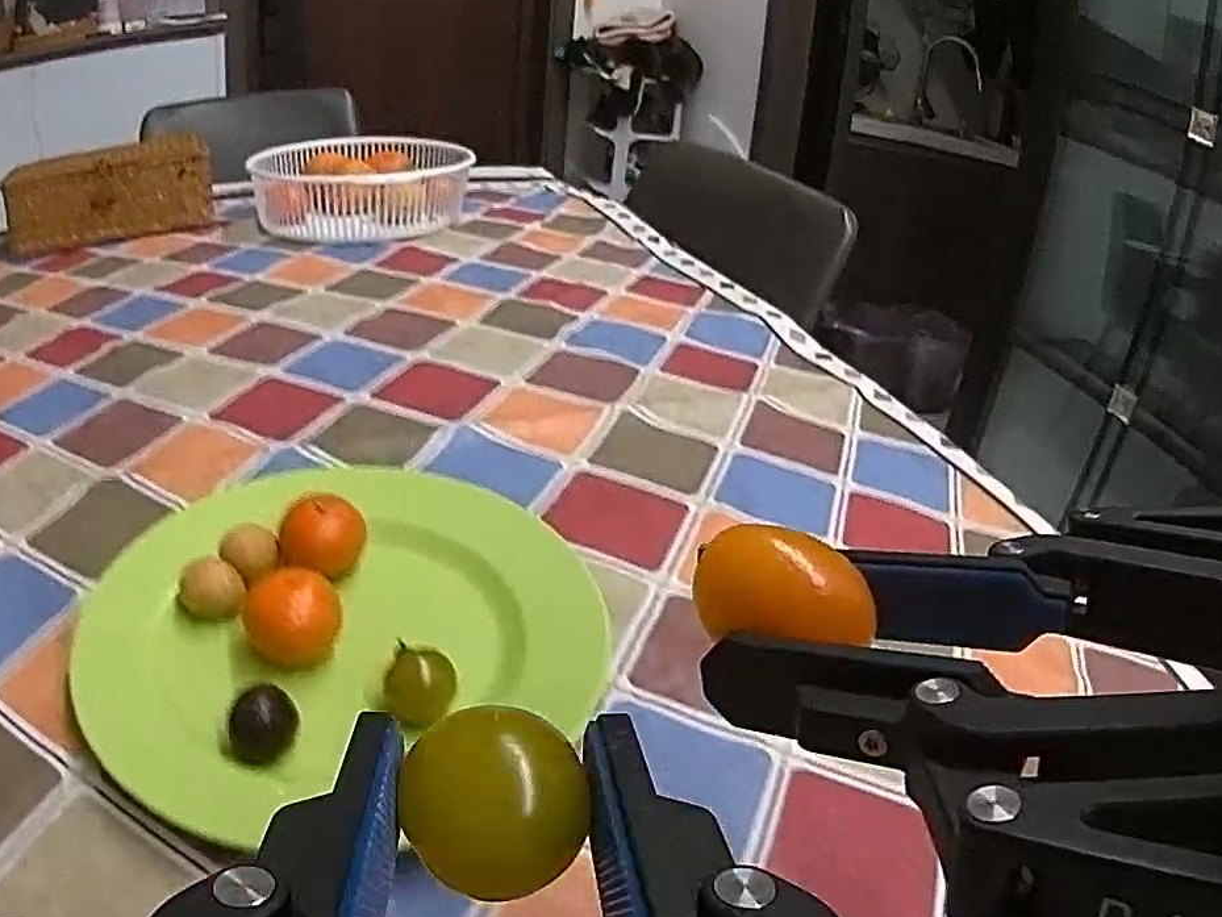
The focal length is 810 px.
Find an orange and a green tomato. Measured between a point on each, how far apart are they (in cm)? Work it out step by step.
Orange: pixel (782, 583), depth ~ 14.6 cm
Green tomato: pixel (489, 791), depth ~ 10.7 cm
Gap in the image plane ~ 6.1 cm
Depth gap = 14.6 - 10.7 = 3.9 cm
Distance = sqrt(gap in the image plane**2 + depth gap**2) = sqrt(6.1**2 + 3.9**2) = 7.2 cm
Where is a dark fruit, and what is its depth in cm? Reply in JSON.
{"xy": [263, 715], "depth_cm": 27.5}
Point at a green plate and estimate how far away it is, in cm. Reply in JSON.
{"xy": [461, 571], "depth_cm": 37.5}
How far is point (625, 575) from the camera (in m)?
0.39
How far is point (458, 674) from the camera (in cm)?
32.6
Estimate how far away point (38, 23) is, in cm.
147.6
